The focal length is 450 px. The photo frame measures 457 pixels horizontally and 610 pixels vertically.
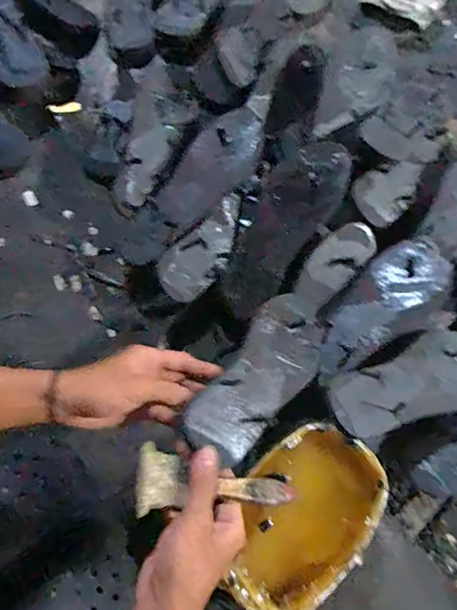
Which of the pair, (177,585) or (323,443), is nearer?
(177,585)

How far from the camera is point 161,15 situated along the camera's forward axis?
2.218ft

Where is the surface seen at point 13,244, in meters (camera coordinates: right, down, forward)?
(-0.297, -0.084, 0.628)

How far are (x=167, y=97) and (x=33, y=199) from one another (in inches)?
9.46

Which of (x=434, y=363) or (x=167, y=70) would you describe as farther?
(x=167, y=70)

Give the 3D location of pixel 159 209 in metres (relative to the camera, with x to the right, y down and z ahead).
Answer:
(-0.091, -0.126, 0.598)

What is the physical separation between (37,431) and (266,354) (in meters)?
0.294

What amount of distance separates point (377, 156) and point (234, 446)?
42.0 centimetres

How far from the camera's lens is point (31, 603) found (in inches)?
18.42

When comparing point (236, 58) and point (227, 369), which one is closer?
point (227, 369)

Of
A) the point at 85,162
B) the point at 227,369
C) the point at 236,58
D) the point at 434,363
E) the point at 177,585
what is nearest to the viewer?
the point at 177,585

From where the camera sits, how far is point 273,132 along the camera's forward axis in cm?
63.0

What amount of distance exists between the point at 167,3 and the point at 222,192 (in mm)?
320

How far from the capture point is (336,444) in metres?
0.484

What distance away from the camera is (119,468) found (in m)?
0.540

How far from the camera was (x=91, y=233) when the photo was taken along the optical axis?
2.073ft

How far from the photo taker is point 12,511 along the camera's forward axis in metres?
0.495

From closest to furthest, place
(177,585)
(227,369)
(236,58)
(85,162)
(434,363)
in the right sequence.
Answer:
1. (177,585)
2. (227,369)
3. (434,363)
4. (236,58)
5. (85,162)

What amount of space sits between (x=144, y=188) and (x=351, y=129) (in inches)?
11.11

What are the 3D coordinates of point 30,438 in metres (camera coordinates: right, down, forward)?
(-0.232, 0.157, 0.533)

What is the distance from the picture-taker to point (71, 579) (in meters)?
0.486

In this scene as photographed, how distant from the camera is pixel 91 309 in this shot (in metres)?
0.604

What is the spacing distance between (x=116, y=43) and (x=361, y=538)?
0.772 metres
